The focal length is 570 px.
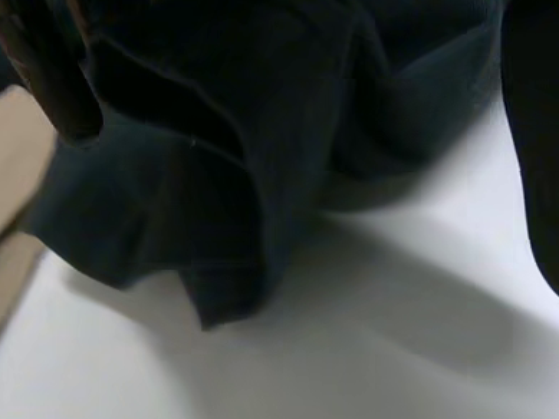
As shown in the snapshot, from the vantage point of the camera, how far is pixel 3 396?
0.635 feet

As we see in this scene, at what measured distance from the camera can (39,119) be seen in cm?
27.2

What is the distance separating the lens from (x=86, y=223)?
200mm

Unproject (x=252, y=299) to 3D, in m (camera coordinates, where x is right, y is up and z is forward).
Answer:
(-0.009, -0.030, 0.184)

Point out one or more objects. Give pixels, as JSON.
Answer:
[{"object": "bunched cloth", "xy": [213, 170]}]

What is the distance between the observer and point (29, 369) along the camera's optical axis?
0.20 metres

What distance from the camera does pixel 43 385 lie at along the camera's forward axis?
19.3 cm

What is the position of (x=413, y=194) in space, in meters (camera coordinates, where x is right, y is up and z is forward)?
(0.050, 0.005, 0.213)

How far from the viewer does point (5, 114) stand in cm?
27.0

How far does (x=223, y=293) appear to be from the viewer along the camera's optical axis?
18.0cm

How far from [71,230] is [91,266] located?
0.01m

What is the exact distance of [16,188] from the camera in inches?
9.75
